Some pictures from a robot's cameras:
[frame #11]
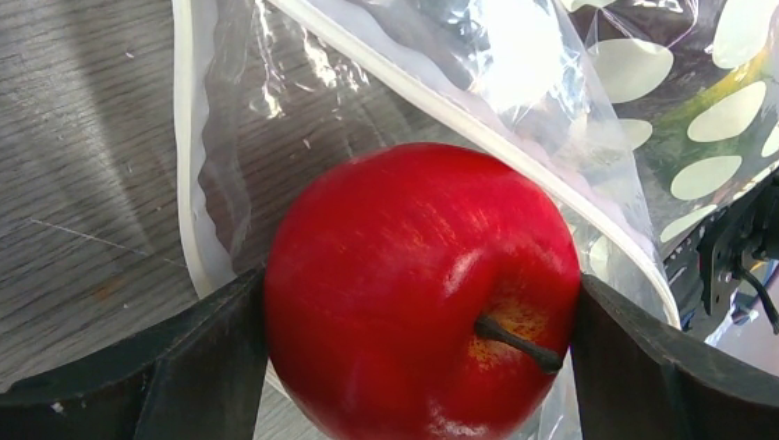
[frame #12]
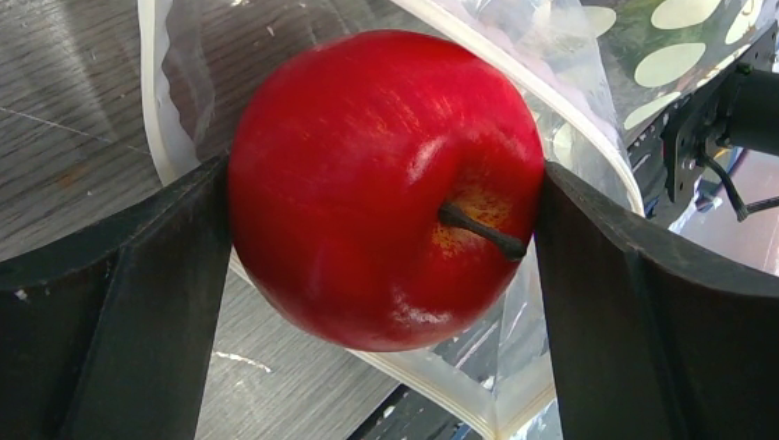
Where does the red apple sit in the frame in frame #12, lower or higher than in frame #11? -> higher
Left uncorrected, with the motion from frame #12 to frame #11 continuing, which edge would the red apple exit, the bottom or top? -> bottom
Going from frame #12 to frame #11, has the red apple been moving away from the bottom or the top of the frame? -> the top
